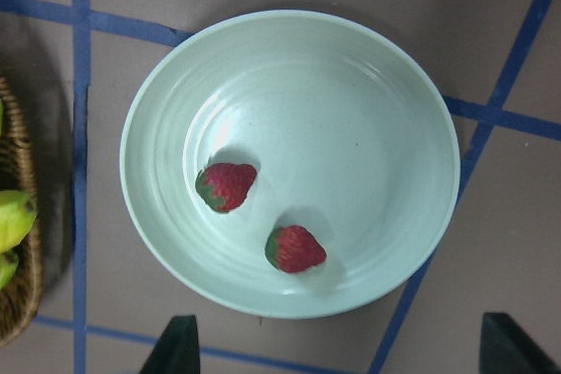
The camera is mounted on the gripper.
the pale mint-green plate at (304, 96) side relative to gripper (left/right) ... left
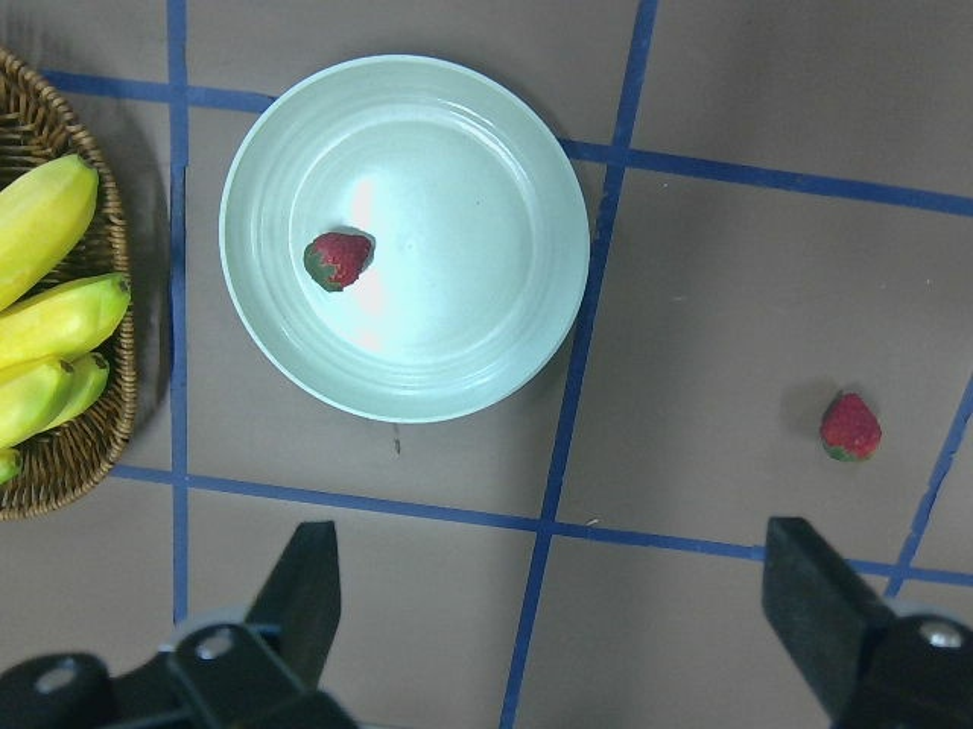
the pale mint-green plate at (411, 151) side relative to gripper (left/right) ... left
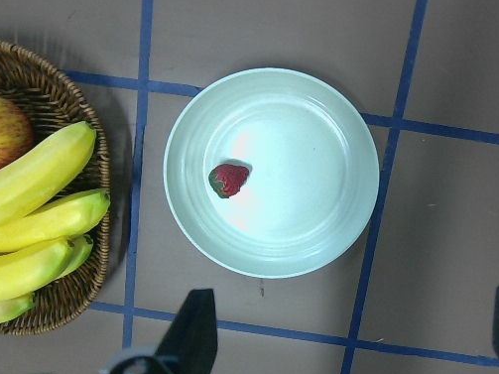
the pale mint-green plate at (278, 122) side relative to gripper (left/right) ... left
